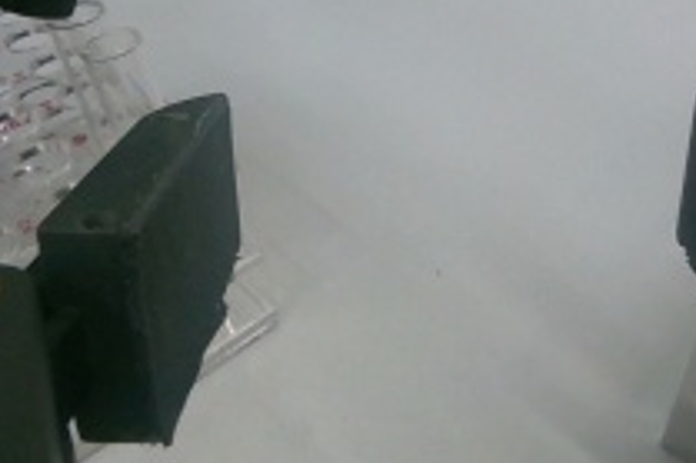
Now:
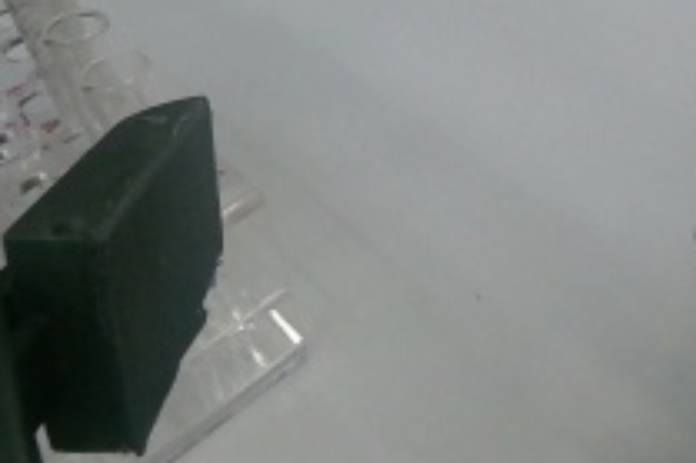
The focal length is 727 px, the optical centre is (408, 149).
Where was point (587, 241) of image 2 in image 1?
[541, 225]
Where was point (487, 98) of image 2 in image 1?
[456, 100]
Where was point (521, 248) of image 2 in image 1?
[480, 230]
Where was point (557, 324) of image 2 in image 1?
[510, 296]
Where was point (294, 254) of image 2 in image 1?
[271, 235]
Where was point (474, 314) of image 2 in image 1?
[434, 287]
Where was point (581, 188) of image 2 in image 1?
[537, 179]
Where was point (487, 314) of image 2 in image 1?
[446, 287]
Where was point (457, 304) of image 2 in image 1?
[419, 279]
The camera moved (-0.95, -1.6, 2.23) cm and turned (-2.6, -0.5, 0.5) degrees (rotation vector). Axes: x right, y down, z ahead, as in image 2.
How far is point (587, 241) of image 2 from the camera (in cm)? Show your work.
In image 1: (541, 225)
Lens distortion: small
With the camera's turn undone = (541, 225) rotated by (2.6, 0.5, -0.5) degrees = (548, 191)
Shift in y = 191 - 241 = -50 px
Pixels from centre = 191 - 149 = 42 px
Depth = (focal length * move down - pixels from centre * move ahead) / shift = (727 * (-1.6) - 42 * 2.23) / (-50) = (-1163.2 - 93.66) / (-50) = -1256.86 / (-50) = 25.1 cm
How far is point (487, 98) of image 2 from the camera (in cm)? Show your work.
In image 1: (456, 100)
Lens distortion: small
With the camera's turn undone = (456, 100) rotated by (2.6, 0.5, -0.5) degrees = (462, 66)
Shift in y = 66 - 98 = -32 px
Pixels from centre = 66 - 149 = -83 px
Depth = (focal length * move down - pixels from centre * move ahead) / shift = (727 * (-1.6) - (-83) * 2.23) / (-32) = (-1163.2 - (-185.09)) / (-32) = -978.11 / (-32) = 30.6 cm
